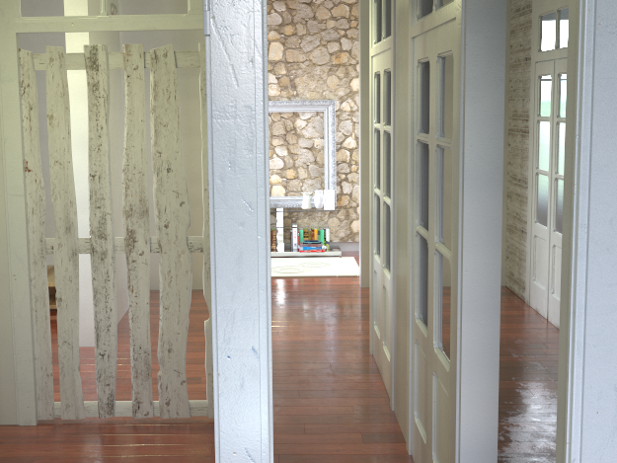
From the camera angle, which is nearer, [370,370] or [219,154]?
[219,154]

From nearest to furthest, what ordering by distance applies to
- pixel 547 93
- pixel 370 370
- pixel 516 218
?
pixel 370 370 → pixel 547 93 → pixel 516 218

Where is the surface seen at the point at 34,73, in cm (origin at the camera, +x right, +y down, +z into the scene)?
(-149, -86, 464)

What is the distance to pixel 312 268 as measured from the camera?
9.45 m

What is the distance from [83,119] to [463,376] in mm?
3930

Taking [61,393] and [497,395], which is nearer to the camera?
[497,395]

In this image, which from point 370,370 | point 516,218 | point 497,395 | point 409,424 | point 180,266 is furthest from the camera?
point 516,218

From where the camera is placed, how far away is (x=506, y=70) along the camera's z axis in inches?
324

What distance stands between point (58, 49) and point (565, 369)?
3.46 m

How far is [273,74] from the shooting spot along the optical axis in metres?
10.2

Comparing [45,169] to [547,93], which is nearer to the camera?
[547,93]

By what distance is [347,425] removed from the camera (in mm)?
4898

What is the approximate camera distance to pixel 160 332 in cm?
489

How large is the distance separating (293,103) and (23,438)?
623cm

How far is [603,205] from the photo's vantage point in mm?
1936

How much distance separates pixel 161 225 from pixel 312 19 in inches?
232

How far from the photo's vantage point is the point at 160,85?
15.3ft

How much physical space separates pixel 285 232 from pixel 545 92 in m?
4.07

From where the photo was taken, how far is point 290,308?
7.64 metres

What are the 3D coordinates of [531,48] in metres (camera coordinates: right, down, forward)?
(1.89, -1.55, 7.51)

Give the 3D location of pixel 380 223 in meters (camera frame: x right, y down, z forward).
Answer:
(0.46, -0.05, 5.65)

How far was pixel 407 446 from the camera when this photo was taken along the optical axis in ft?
14.9

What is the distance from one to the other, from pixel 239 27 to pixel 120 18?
2934 millimetres
